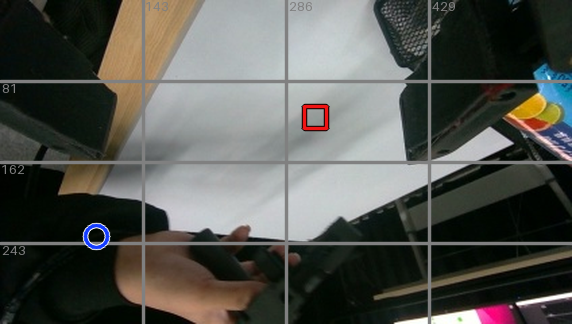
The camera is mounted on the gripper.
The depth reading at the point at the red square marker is 330 mm.
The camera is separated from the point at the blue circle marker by 266 mm.
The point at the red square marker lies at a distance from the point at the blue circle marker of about 246 mm.
